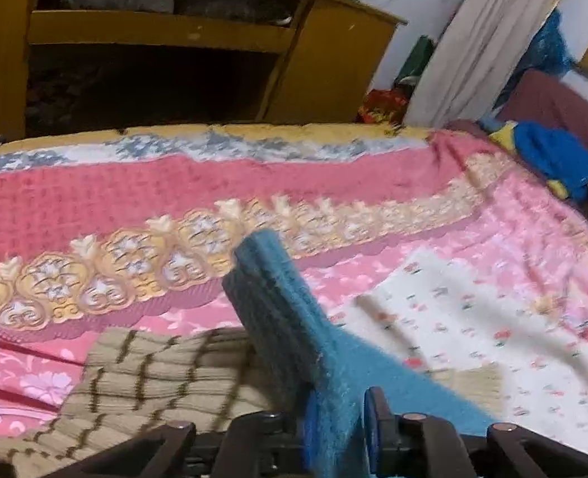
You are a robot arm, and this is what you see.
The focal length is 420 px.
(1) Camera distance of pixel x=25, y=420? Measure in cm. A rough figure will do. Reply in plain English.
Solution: 18cm.
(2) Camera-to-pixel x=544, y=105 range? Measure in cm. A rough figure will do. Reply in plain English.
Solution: Roughly 164cm from the viewpoint.
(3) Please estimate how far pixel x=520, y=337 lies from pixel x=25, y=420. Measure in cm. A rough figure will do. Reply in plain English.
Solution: Roughly 40cm.
